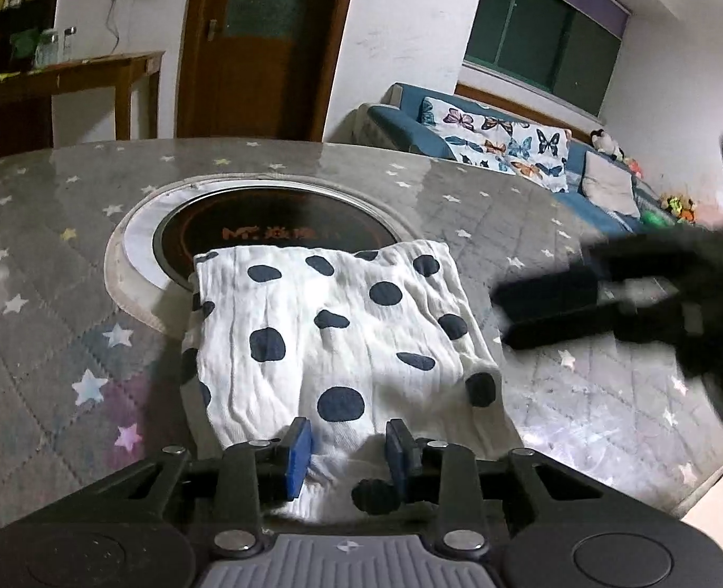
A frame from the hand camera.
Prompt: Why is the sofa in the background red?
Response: It isn't red; it's blue.

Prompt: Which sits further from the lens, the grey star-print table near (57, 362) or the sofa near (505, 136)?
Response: Between the grey star-print table near (57, 362) and the sofa near (505, 136), the one that lies farther from the camera is the sofa.

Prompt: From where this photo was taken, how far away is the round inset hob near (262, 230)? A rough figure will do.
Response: The camera is separated from the round inset hob near (262, 230) by 35 centimeters.

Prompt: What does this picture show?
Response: A black gripper is in front of a folded white cloth with dark spots on a star-patterned table, with a door and a blue sofa in the background.

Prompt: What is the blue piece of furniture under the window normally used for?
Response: It is a sofa, used for sitting or lounging on.

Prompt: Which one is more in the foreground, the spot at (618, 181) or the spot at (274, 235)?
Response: In the comparison between the spot at (618, 181) and the spot at (274, 235), the closer to the camera is the spot at (274, 235).

